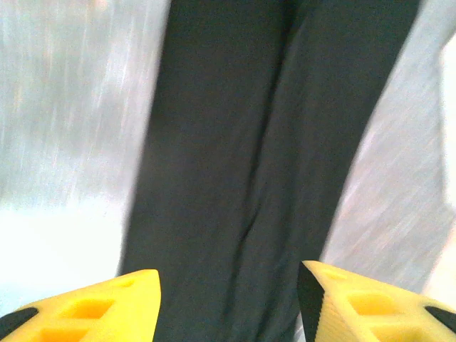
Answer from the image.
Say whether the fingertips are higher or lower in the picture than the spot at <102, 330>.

Higher.

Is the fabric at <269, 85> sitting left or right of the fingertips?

Right.

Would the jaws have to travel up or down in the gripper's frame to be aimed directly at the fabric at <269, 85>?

Up.

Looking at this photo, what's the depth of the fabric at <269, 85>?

23.8 cm.

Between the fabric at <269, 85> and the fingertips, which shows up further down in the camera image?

The fingertips.

